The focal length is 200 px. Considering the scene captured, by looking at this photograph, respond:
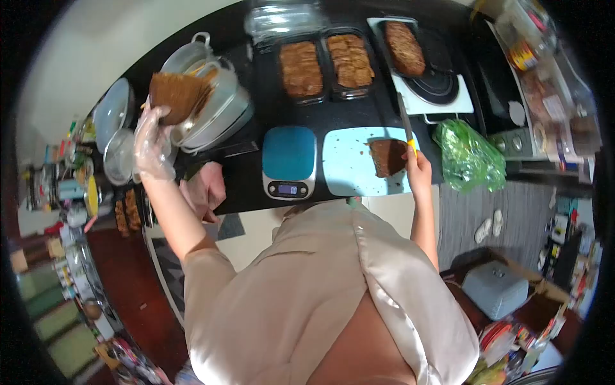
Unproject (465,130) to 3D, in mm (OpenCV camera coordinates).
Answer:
(440, -185, 390)

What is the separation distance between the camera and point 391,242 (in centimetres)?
24.9

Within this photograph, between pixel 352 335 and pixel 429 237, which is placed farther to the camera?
pixel 429 237

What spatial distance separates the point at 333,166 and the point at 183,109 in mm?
400

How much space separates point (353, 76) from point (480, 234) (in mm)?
1757

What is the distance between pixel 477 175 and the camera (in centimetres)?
40.6

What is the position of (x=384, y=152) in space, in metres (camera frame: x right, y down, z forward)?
(0.199, -0.114, 0.469)

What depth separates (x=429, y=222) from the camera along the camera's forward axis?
0.366 m

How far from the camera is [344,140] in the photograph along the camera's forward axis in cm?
53.1

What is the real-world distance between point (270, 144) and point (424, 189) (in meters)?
0.412

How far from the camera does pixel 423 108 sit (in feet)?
1.456

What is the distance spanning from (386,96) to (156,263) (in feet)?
8.012

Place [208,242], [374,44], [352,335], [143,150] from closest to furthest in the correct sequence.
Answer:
[352,335], [143,150], [374,44], [208,242]

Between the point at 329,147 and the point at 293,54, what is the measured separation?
288mm

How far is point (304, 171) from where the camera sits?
540 millimetres

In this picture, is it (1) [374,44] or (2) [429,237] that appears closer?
(2) [429,237]

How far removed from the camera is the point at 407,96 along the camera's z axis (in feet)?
1.444

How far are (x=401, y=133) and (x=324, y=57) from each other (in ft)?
0.993

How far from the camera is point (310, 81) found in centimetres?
43.7

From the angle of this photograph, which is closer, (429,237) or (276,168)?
(429,237)

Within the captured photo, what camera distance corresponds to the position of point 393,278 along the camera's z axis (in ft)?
0.694

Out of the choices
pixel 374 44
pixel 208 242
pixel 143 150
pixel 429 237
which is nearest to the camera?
pixel 143 150

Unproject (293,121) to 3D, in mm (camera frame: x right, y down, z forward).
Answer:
(-39, -219, 542)
